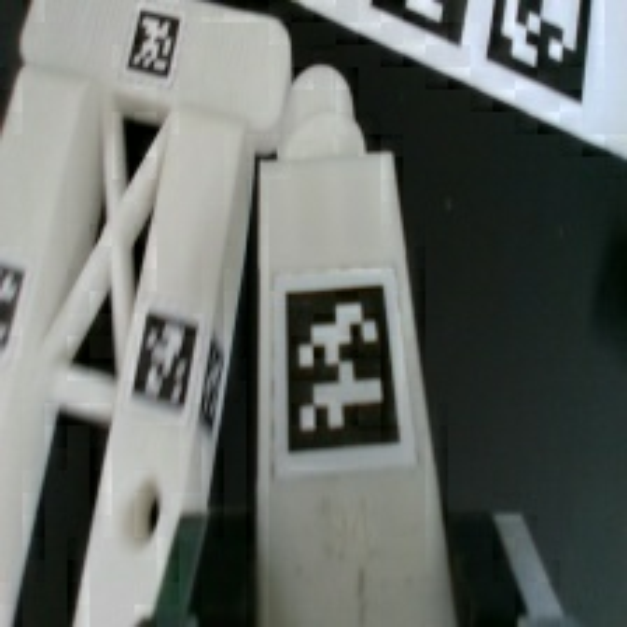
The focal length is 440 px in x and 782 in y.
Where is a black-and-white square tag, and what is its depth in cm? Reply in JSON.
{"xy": [169, 345], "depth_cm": 16.5}
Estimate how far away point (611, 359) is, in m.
0.192
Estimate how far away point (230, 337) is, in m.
0.193
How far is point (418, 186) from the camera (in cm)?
21.1
